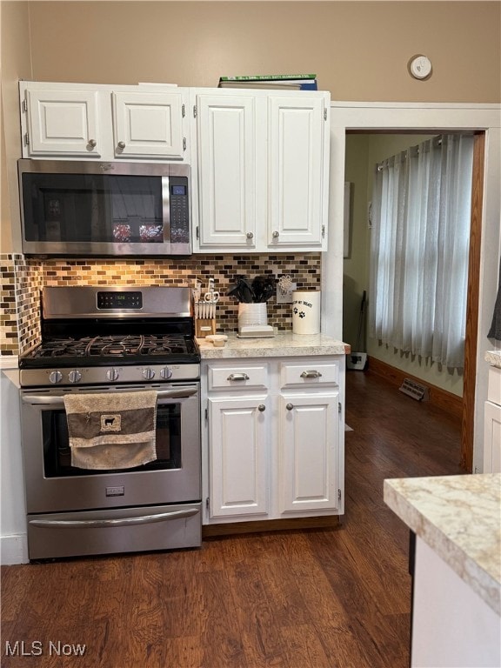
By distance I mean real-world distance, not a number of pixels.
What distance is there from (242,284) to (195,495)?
108 centimetres

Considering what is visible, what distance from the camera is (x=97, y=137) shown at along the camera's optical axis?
2578 mm

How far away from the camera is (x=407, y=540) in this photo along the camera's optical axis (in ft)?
8.60

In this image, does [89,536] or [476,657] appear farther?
[89,536]

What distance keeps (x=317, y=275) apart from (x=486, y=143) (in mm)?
1236

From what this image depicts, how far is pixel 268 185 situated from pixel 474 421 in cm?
189

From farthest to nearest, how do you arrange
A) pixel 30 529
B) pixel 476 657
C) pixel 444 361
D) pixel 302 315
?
1. pixel 444 361
2. pixel 302 315
3. pixel 30 529
4. pixel 476 657

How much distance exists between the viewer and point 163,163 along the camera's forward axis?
8.72 ft

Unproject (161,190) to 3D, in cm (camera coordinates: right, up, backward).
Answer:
(-42, 68, -263)

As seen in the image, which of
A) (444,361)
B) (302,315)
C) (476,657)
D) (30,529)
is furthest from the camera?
(444,361)

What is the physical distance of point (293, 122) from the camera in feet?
8.84

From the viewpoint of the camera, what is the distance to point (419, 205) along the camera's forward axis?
5008 millimetres

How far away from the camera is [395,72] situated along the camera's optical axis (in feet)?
10.1

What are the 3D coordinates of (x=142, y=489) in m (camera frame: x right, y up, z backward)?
(-0.49, -0.70, -2.51)

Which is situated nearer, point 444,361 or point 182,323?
point 182,323

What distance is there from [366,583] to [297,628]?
0.42 metres

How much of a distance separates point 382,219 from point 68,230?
399cm

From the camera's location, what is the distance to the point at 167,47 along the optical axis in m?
2.88

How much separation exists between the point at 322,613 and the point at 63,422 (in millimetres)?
1318

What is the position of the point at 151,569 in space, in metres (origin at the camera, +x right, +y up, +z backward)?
(-0.43, -1.02, -2.41)

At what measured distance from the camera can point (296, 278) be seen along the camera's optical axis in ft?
10.3

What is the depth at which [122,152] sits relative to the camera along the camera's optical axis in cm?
261

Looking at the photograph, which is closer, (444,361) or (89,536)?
(89,536)
